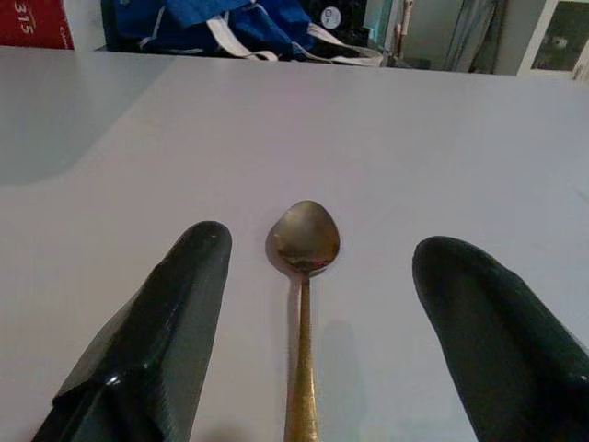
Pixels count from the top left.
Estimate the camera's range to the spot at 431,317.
0.099 metres.
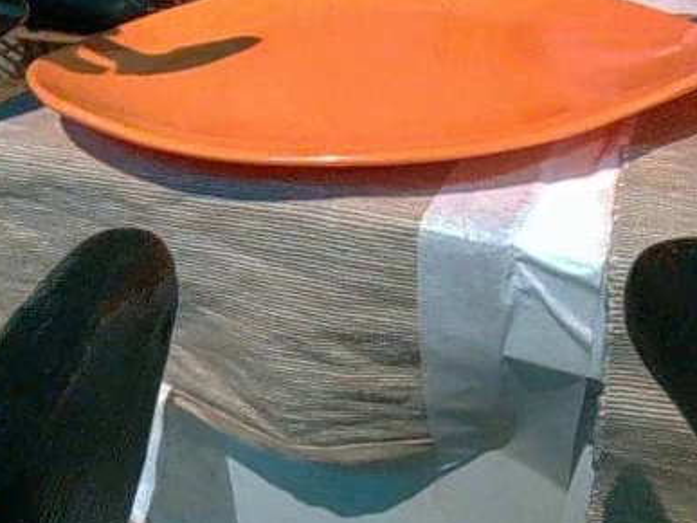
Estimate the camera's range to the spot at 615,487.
0.189 metres.
